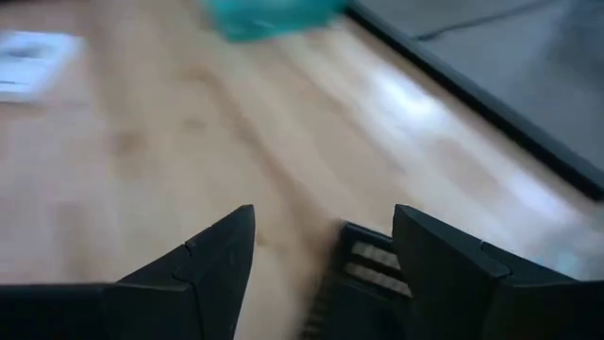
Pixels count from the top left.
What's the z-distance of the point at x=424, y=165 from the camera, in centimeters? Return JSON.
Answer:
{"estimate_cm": 29.1}
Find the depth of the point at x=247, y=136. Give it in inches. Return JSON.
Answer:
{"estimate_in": 12.0}
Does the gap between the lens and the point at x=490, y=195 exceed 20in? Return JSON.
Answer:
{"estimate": false}
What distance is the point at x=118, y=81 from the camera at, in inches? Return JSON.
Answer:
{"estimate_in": 13.7}
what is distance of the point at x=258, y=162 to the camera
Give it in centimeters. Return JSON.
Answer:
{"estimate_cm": 28.5}
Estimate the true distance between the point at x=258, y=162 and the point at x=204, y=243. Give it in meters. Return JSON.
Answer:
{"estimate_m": 0.212}
